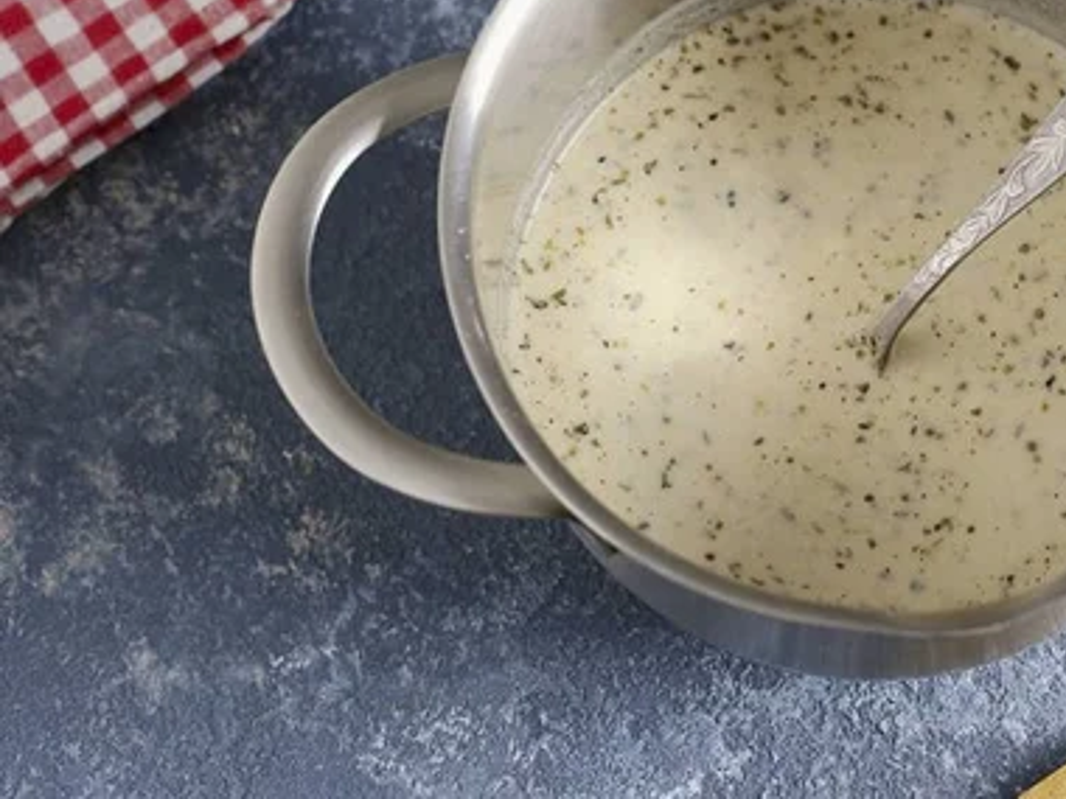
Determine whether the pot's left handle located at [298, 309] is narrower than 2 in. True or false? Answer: False.
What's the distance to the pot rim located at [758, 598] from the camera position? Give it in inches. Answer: 27.4 in.
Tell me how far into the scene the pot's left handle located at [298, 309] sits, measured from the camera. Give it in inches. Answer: 28.2 in.
